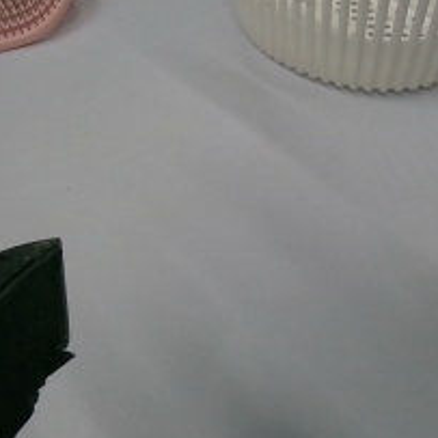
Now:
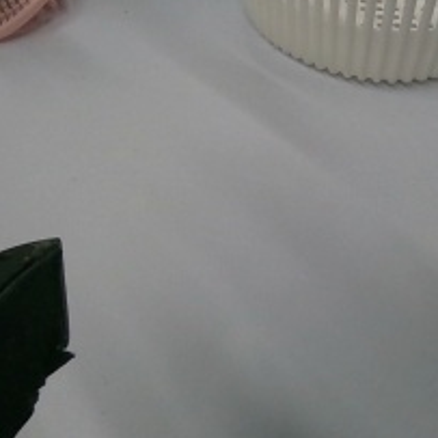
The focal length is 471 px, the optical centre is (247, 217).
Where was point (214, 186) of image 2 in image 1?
[208, 195]
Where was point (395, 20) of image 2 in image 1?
[387, 30]
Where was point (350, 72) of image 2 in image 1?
[342, 81]
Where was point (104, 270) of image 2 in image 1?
[99, 280]
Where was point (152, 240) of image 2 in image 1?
[146, 250]
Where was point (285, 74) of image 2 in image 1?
[278, 83]
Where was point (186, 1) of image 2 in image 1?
[179, 10]
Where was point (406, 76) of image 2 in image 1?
[398, 85]
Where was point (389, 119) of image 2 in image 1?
[381, 128]
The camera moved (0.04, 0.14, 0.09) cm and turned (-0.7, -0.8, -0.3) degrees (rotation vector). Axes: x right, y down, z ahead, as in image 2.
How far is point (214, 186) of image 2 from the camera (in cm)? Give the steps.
Match in image 1: (208, 195)
Lens distortion: small
Without the rotation = (208, 195) rotated by (0.7, 0.8, 0.3) degrees = (215, 189)
Parallax in y = 189 - 186 = 3 px, too small to triangulate
Depth ≈ 19.9 cm
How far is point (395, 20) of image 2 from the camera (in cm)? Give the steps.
Match in image 1: (387, 30)
Lens distortion: small
Without the rotation = (387, 30) rotated by (0.7, 0.8, 0.3) degrees = (396, 23)
Parallax in y = 23 - 20 = 3 px, too small to triangulate
Depth ≈ 19.9 cm
